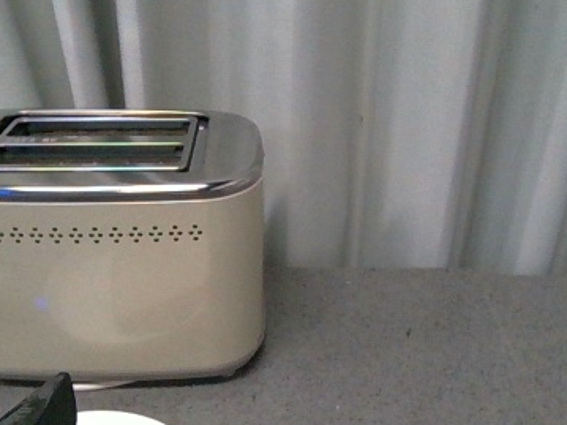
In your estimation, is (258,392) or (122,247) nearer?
(122,247)

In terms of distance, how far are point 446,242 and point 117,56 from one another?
38.3cm

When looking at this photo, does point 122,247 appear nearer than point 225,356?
Yes

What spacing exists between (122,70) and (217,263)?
0.250m

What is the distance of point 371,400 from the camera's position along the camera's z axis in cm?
49.3

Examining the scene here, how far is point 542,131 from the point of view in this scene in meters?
0.622

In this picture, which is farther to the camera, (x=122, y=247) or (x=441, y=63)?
(x=441, y=63)

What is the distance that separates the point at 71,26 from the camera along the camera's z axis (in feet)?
1.840

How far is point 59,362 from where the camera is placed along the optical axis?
478mm

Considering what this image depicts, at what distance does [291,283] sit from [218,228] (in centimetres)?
23.1

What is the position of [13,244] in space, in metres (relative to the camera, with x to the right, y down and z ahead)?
(-0.184, 0.022, 0.423)

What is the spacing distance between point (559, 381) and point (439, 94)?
27.3 cm

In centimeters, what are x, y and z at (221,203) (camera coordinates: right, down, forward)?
(-4.1, -0.6, 42.3)

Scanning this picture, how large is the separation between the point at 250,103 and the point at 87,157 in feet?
0.749

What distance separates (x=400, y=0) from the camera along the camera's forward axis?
58.2 cm

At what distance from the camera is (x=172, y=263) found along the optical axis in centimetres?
43.8

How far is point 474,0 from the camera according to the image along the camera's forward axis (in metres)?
0.540

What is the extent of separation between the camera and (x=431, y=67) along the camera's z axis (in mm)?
584

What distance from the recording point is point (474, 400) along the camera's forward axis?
19.46 inches

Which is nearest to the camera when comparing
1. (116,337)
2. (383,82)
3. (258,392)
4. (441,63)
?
(116,337)

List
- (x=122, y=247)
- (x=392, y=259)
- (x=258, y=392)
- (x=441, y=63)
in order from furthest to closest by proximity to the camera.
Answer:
(x=392, y=259) → (x=441, y=63) → (x=258, y=392) → (x=122, y=247)

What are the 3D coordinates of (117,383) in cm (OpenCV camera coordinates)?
(-13.4, 13.7, 49.6)

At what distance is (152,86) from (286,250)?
0.220 m
